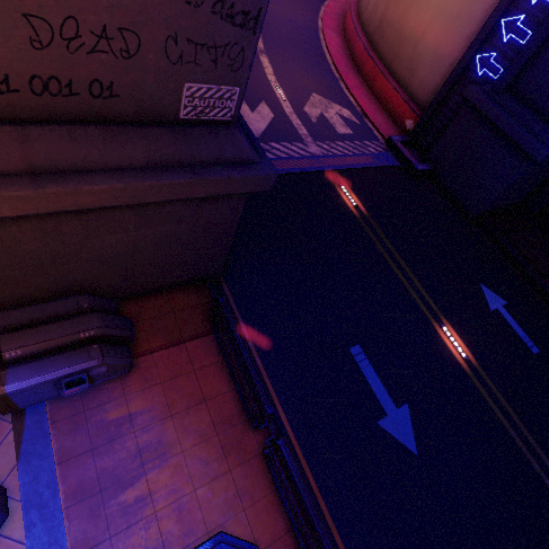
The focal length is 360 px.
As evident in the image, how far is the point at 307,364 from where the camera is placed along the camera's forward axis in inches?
369

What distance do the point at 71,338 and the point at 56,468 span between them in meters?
2.21

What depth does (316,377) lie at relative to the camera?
927 centimetres

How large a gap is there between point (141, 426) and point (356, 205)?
33.2ft

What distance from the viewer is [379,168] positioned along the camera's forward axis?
15822mm

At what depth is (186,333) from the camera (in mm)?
8713

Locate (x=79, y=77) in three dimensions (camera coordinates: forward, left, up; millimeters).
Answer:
(4640, 2473, 2540)

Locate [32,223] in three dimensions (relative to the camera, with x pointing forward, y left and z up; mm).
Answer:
(5777, 3666, 805)

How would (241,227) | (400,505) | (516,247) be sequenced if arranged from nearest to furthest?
(400,505)
(241,227)
(516,247)

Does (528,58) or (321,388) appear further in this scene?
(528,58)

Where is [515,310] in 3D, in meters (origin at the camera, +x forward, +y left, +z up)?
(13.12, -9.18, -1.34)

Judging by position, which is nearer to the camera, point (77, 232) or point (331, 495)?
point (77, 232)

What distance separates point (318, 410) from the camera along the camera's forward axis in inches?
347

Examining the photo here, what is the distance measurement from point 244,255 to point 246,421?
4.58m

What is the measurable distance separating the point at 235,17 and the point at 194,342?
6516 mm

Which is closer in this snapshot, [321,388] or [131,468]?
[131,468]

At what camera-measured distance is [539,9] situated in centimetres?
1188

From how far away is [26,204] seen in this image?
16.8 ft

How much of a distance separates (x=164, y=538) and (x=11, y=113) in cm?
692

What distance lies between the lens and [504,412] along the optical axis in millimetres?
10371

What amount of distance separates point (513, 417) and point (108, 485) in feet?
34.3

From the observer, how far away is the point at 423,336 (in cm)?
1105

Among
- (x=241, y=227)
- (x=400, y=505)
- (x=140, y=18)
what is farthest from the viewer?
(x=241, y=227)
